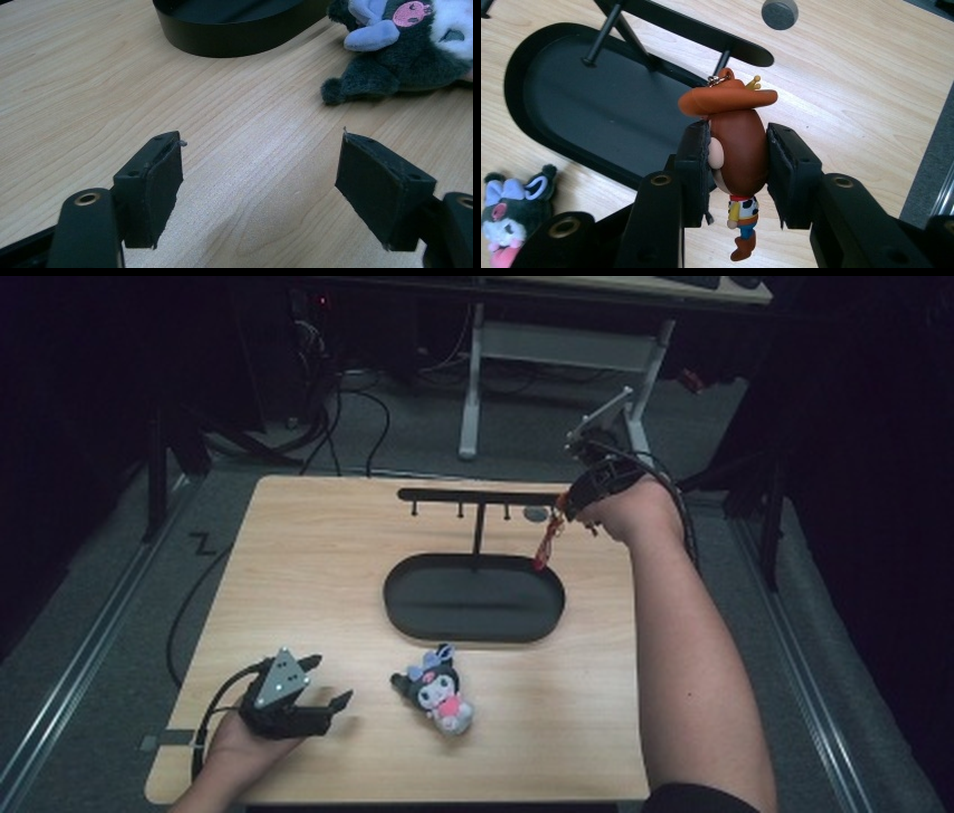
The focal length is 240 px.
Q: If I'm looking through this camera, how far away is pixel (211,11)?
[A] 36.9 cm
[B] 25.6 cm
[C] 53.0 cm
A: B
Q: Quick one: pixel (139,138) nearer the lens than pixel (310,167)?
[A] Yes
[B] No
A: B
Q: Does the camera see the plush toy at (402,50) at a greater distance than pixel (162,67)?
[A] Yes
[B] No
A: B
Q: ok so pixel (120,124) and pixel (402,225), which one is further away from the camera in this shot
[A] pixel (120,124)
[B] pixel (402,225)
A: A
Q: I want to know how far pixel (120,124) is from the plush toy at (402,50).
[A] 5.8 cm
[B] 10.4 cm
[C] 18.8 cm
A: C
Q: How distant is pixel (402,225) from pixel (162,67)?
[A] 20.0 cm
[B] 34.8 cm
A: A
